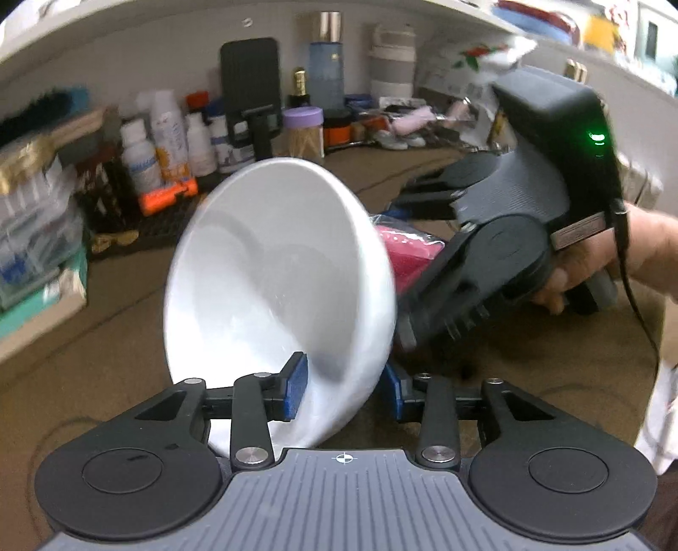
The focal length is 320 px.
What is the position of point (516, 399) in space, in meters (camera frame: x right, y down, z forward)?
(0.052, 0.034, 0.083)

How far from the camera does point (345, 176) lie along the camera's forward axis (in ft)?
1.151

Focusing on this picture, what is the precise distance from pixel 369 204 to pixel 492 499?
0.294m

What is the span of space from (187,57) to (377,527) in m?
0.480

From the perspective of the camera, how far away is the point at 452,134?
43.4cm

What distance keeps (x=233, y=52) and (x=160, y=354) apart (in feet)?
0.909

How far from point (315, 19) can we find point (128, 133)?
302 millimetres

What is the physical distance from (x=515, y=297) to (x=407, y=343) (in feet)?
0.173

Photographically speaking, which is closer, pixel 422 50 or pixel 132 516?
pixel 132 516

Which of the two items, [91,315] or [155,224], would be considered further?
[155,224]

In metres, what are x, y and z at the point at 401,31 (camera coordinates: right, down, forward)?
(0.090, -0.427, 0.391)

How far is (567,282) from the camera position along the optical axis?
0.469 feet

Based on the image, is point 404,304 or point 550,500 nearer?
point 550,500

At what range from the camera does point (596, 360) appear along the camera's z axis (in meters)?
0.179

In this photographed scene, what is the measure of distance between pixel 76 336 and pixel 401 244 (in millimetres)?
252

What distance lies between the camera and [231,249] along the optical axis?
5.74 inches

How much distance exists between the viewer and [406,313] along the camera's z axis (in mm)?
150

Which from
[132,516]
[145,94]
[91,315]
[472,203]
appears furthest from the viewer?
[145,94]

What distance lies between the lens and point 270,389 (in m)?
0.095

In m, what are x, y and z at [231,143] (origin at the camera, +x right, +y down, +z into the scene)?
(-0.122, -0.152, 0.293)

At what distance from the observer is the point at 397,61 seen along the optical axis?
0.428 metres

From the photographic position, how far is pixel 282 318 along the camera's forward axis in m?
0.148

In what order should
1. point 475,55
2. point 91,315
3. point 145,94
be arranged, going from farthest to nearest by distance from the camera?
1. point 475,55
2. point 145,94
3. point 91,315
